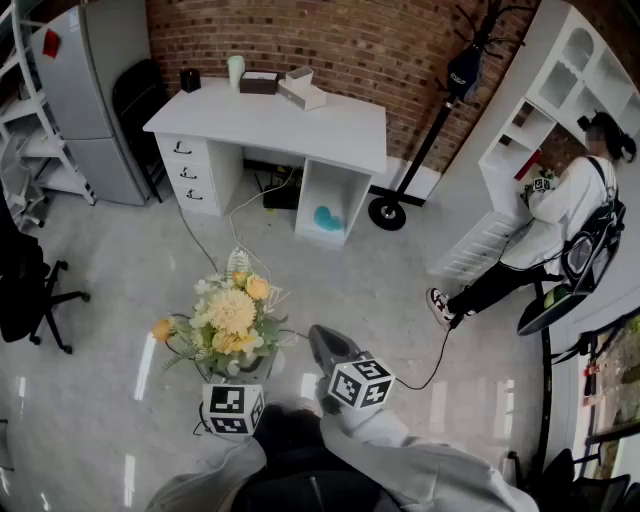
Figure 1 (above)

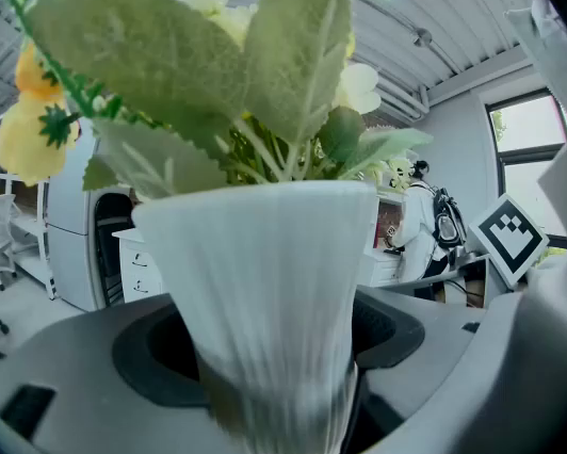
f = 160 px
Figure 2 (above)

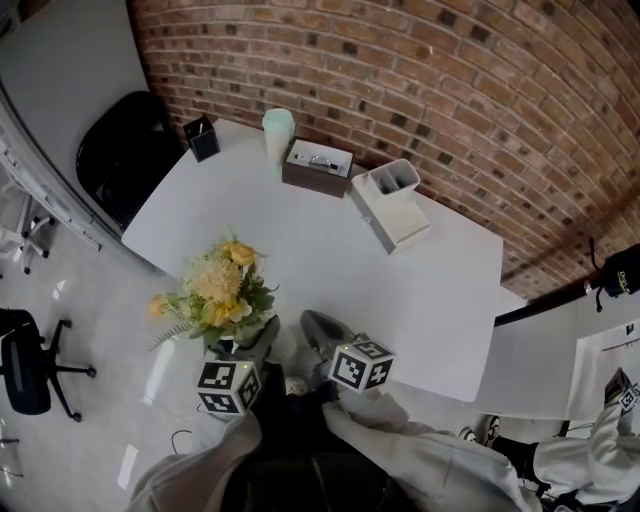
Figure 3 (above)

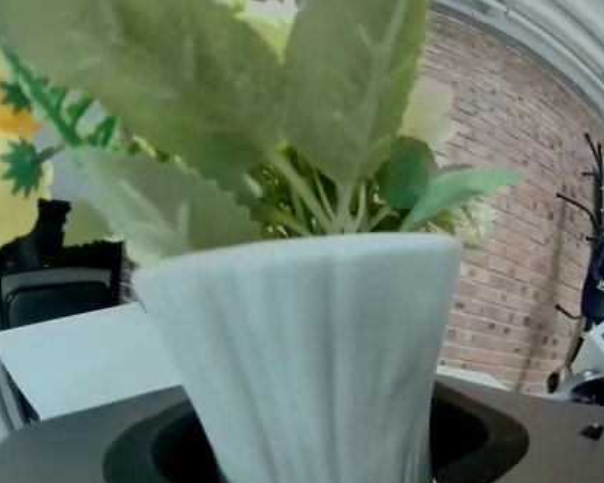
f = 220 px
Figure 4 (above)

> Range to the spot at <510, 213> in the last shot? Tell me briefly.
661 millimetres or so.
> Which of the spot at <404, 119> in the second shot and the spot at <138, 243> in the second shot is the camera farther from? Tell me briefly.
the spot at <404, 119> in the second shot
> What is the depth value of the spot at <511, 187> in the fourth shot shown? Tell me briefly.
667 millimetres or so.
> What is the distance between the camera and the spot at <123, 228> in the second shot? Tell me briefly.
Close to 1067 millimetres.
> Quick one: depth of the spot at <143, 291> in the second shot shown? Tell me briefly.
Roughly 864 millimetres from the viewpoint.
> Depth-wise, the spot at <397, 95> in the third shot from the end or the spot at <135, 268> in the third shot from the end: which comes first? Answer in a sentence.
It looks like the spot at <135, 268> in the third shot from the end is nearer.
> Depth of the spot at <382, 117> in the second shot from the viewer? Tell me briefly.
Approximately 1804 millimetres.
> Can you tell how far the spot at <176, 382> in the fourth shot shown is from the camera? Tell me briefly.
Maybe 315 millimetres.
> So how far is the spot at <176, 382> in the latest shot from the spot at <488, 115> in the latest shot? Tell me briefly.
Around 1352 millimetres.
